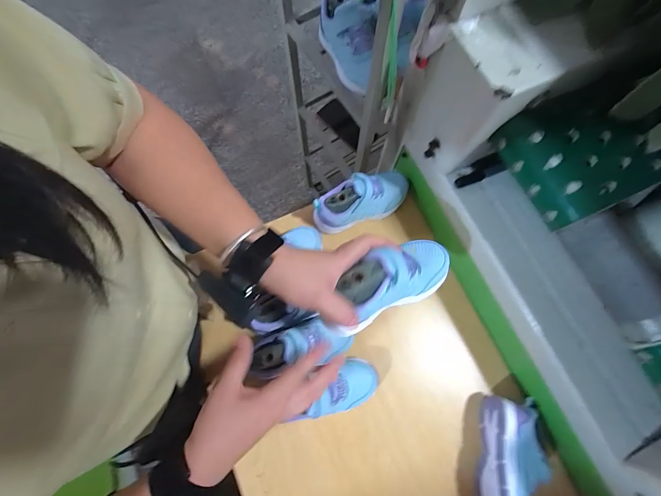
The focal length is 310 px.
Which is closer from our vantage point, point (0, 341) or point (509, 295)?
point (0, 341)

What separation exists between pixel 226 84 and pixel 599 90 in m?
1.65

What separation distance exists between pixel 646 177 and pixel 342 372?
1.481ft

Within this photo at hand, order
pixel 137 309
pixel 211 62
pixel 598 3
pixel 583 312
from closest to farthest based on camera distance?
pixel 137 309 < pixel 598 3 < pixel 583 312 < pixel 211 62

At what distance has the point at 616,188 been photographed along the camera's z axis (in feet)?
1.14

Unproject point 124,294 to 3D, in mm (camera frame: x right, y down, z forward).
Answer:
(-160, 36, 242)

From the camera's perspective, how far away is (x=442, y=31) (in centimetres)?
34.8

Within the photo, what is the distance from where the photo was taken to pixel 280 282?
311 millimetres

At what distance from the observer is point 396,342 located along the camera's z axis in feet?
1.75

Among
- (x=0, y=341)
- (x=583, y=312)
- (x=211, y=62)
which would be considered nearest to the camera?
(x=0, y=341)

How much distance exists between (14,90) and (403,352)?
0.54 meters

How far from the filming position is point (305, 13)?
0.61 meters

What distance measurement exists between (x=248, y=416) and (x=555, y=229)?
404 mm

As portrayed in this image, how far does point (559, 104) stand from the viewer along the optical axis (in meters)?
0.37

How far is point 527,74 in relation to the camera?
0.32 m

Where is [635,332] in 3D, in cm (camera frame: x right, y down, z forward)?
(32.5, 9.1, 33.2)

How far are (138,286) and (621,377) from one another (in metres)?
0.56

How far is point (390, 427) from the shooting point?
0.51m

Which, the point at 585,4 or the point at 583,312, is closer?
the point at 585,4

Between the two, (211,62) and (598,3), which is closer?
(598,3)

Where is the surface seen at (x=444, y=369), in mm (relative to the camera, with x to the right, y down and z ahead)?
(193, 205, 527)

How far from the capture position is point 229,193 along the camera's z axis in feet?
1.09

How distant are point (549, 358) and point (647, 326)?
13.4cm
